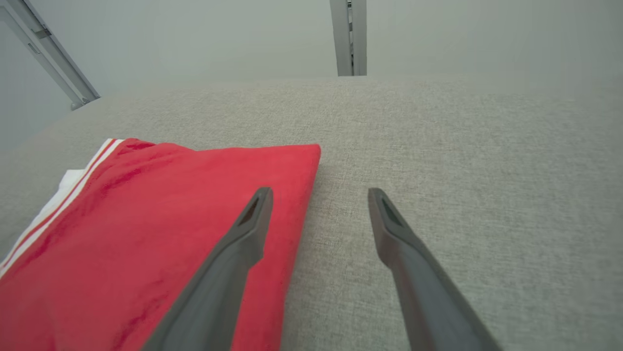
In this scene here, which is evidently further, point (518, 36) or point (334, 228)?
point (518, 36)

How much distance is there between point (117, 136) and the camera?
329 millimetres

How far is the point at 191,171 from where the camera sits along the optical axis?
0.598 ft

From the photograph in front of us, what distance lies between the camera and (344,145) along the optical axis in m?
0.211

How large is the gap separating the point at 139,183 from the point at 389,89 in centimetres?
26.3

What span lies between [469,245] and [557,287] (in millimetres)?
41

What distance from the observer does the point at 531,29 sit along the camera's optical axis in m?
0.442

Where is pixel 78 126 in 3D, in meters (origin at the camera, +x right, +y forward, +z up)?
(-0.408, 0.407, 0.084)

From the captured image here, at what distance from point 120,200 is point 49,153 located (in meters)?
0.309

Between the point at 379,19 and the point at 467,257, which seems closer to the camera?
the point at 467,257

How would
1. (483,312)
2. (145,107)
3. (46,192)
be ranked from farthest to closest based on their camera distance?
(145,107) > (46,192) > (483,312)

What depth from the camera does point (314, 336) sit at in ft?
0.379

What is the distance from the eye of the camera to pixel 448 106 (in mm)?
230

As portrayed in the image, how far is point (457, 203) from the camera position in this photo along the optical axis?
150 mm

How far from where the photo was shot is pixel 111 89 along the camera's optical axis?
2.868 feet

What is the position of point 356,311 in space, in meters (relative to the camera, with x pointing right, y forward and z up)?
(0.023, 0.119, -0.069)

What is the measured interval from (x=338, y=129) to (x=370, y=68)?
17.00 inches

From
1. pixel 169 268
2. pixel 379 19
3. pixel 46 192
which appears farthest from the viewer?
pixel 379 19

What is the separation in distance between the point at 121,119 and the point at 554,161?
528mm

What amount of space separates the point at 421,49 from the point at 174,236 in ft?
1.943

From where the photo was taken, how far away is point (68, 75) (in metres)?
0.814

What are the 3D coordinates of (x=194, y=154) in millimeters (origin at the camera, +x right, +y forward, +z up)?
(-95, 196, 16)

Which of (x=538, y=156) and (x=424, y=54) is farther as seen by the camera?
(x=424, y=54)
